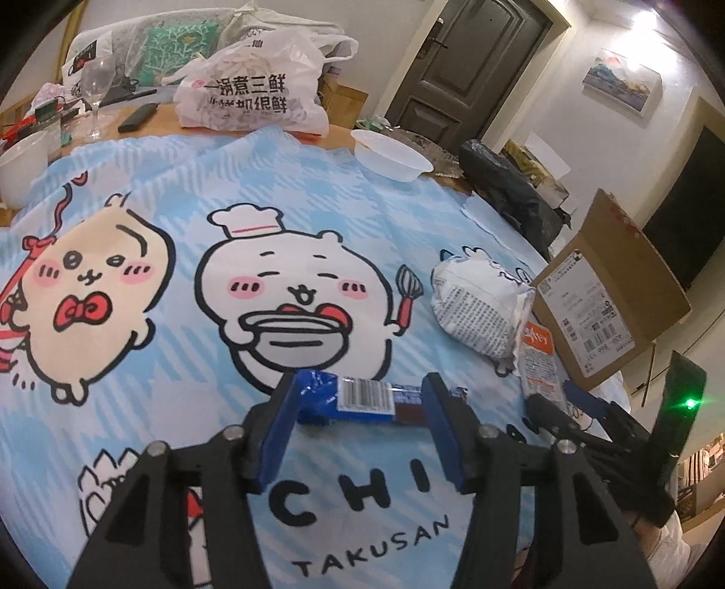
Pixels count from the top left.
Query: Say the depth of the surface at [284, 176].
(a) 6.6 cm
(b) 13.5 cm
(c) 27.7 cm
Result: (c)
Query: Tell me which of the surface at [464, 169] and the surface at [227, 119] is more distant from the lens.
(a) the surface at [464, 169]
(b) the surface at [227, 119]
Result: (a)
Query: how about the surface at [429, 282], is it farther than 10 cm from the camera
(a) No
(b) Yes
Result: (b)
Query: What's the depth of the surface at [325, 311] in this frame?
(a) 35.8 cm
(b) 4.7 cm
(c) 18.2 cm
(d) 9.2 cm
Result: (c)
